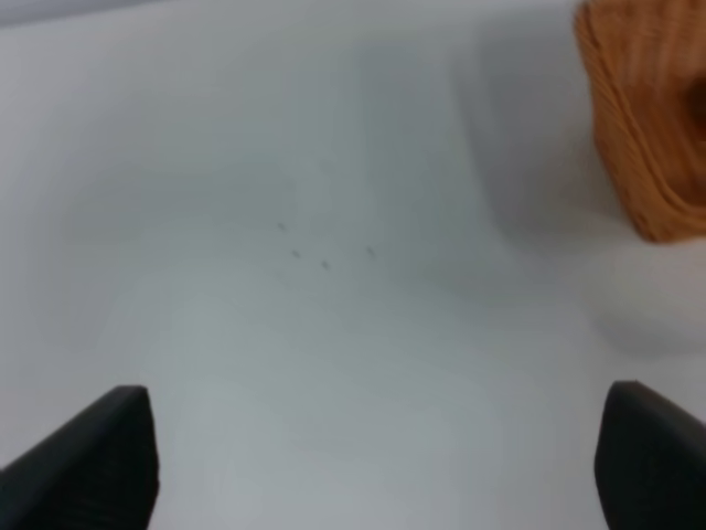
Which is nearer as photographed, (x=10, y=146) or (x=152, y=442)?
(x=152, y=442)

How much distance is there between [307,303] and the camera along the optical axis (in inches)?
17.69

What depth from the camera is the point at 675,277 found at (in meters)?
0.439

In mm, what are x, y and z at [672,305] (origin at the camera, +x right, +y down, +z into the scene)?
(200, 23, 430)

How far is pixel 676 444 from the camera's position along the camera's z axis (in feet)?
0.317

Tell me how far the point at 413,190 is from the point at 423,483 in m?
0.203

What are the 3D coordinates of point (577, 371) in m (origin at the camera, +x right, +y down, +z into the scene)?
(0.135, 0.063, 0.415)

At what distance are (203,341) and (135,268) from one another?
0.255 ft

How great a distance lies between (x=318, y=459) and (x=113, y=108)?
1.070 feet

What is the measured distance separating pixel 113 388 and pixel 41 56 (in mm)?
309

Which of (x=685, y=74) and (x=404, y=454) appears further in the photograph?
(x=685, y=74)

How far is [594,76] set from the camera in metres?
0.409

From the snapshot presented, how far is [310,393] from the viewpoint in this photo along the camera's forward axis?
421 millimetres

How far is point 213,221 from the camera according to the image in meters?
0.484

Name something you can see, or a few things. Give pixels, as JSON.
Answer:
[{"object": "basket", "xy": [645, 133]}]

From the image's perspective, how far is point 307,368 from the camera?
1.406ft

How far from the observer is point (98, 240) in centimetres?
48.3

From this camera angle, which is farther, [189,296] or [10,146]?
[10,146]
